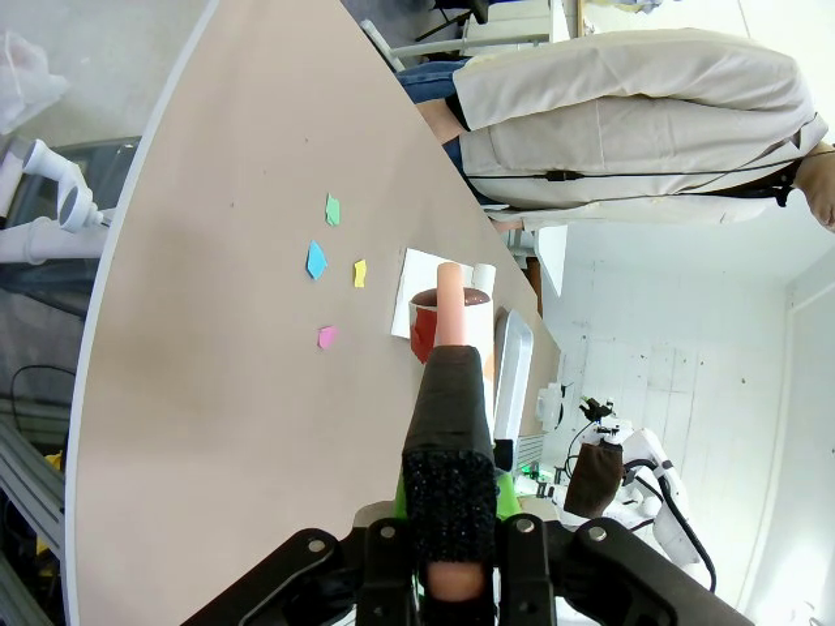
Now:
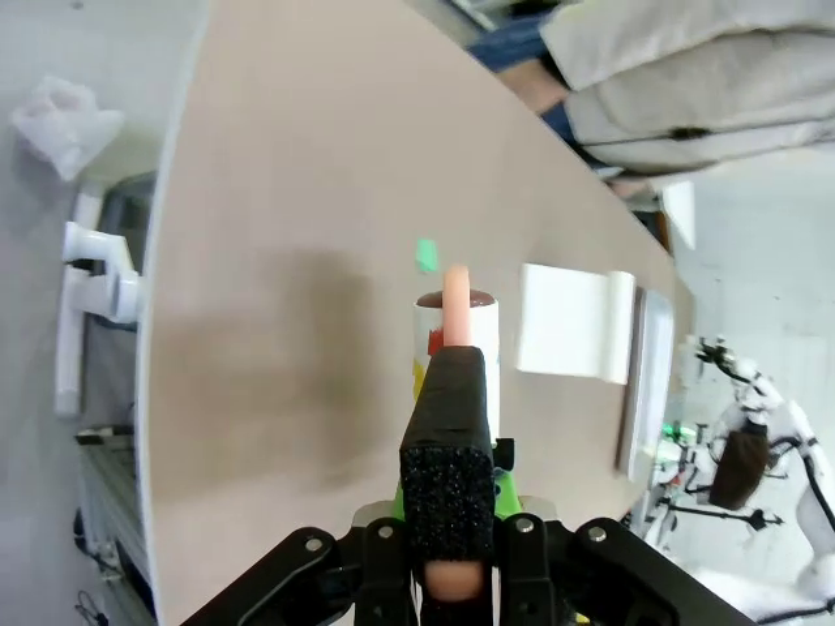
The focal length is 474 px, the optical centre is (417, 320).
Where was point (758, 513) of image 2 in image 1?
hidden
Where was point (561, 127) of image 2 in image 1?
[453, 156]
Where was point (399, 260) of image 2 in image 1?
[316, 213]
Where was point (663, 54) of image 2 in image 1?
[553, 106]
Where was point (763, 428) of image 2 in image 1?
[618, 447]
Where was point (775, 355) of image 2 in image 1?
[637, 410]
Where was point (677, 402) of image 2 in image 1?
[536, 444]
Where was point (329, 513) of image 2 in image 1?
[235, 405]
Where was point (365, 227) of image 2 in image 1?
[296, 180]
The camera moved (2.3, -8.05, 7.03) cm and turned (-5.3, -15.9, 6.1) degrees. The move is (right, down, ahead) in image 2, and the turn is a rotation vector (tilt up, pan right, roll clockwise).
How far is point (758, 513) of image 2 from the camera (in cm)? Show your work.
Same point in image 1: hidden, so can't triangulate
Depth ≈ 189.2 cm
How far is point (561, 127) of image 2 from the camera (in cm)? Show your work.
Same point in image 1: (453, 156)
Lens distortion: too large to triangulate
Depth ≈ 67.1 cm
